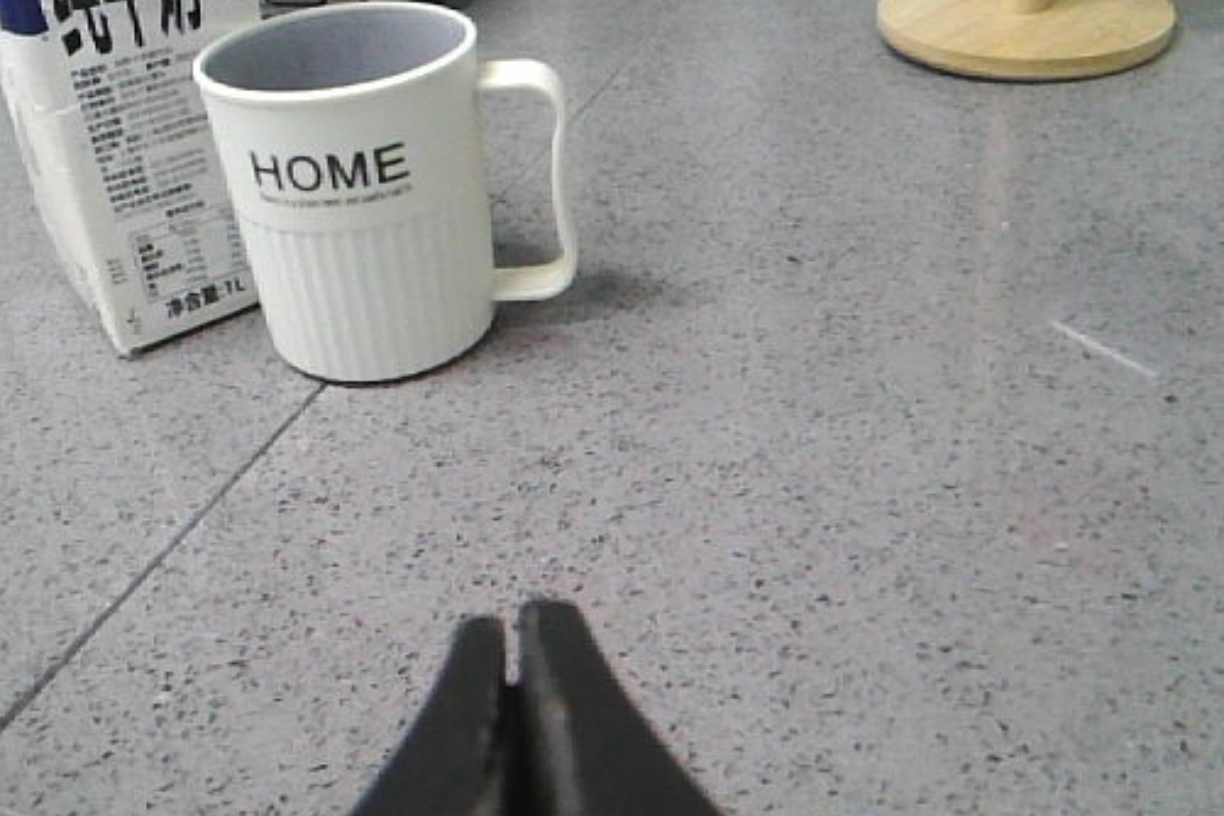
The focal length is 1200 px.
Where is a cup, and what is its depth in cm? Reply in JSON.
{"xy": [345, 118], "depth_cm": 32.4}
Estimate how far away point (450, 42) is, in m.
0.365
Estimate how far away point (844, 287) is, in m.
0.397
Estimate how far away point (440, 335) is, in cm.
37.3
